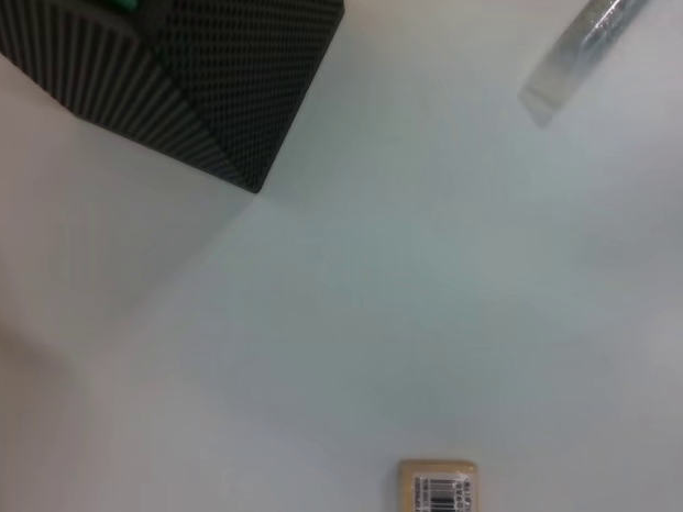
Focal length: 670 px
What's the depth of the pen holder at (177, 80) in this frame, in inches? Reply in plain English.
Answer: Seen from the camera, the pen holder at (177, 80) lies at a depth of 5.3 inches.
What's the distance to the art knife at (588, 41) from the camera position, in inches? Reply in plain English.
Answer: In camera coordinates, the art knife at (588, 41) has a depth of 8.6 inches.
Does the gap between the lens and pixel (337, 243) exceed 4 inches?
Answer: yes
Answer this for the image: pixel (294, 258) closer to the camera than pixel (157, 49)?
Answer: no
Identify the one closer to the camera: pixel (603, 176) or pixel (160, 71). Reply in plain English.
Answer: The nearer to the camera, of pixel (603, 176) and pixel (160, 71), is pixel (160, 71).
What's the distance to pixel (239, 280) from the camera position, in inches? Reply in plain English.
Answer: The z-distance from the camera to pixel (239, 280) is 8.4 inches.
What depth would a depth sensor at the camera report for pixel (167, 498), in inches? Reply in plain English.
Answer: The camera depth at pixel (167, 498) is 8.0 inches.
What's the 3D distance the art knife at (588, 41) to pixel (239, 280), in inches? Reply in plain English.
Answer: The segment joining the art knife at (588, 41) and pixel (239, 280) has a length of 5.4 inches.
